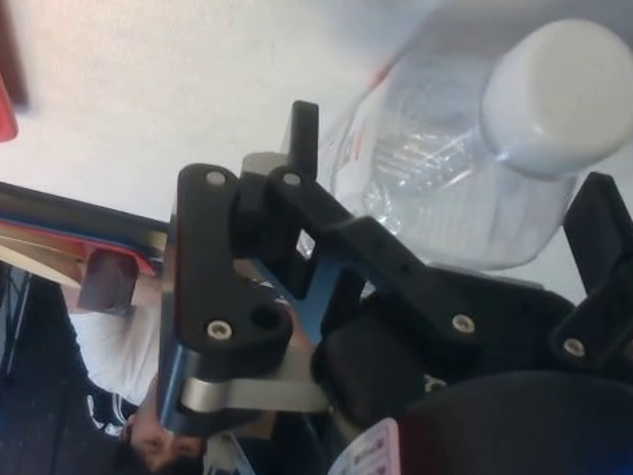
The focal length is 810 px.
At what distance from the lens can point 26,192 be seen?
123.1 cm

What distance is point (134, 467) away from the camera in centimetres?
179.6

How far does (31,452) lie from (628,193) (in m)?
4.115

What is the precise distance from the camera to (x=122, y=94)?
36.1 centimetres

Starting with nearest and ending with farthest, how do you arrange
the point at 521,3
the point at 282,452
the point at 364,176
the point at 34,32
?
the point at 521,3 → the point at 364,176 → the point at 34,32 → the point at 282,452

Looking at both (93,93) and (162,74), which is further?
(93,93)

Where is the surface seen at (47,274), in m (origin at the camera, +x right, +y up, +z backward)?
(-0.412, -0.057, -1.279)

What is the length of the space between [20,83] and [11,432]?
13.100 ft

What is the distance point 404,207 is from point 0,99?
0.648ft

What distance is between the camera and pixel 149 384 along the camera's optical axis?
6.381 ft

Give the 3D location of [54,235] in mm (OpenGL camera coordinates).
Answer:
(-379, 2, -1205)

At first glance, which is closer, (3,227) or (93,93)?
(93,93)

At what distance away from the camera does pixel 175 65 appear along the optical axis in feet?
1.019

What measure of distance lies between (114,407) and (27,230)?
117.9 centimetres

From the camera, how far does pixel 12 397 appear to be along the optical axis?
13.105 feet

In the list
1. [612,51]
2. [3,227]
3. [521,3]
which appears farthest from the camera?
[3,227]

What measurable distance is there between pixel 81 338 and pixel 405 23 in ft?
5.884

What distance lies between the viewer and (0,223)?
1.195 meters

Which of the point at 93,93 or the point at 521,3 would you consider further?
the point at 93,93

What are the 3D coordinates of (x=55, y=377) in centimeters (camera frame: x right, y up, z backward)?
(-126.2, -68.1, -402.0)

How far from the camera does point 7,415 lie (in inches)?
157.31

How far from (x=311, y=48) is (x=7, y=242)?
1.042 m

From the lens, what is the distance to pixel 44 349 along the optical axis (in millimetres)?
4006
